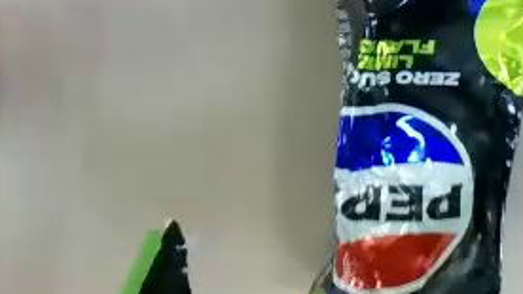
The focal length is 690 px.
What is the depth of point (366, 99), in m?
0.147
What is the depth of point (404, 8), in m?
0.141
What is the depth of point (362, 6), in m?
0.142
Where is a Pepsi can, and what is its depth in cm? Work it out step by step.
Position in the image: (423, 162)
Endpoints: (336, 157), (510, 169)
Apparent size = √((510 − 336)² + (169 − 157)²) = 174 px
Actual size ≈ 4.1 cm
Distance from the camera = focal length × actual size ÷ apparent size = 690 × 4.1 ÷ 174 = 16.3 cm
